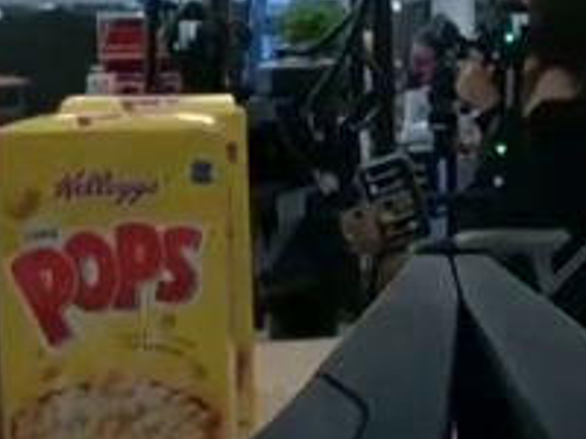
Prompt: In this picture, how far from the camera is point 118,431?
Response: 0.310 m.

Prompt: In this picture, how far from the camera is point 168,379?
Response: 0.309 m.

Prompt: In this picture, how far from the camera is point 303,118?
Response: 0.680 m.

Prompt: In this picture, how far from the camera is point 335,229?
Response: 0.748 m.

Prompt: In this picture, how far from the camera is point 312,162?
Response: 0.699 m.

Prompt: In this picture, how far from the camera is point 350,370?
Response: 0.076 m.

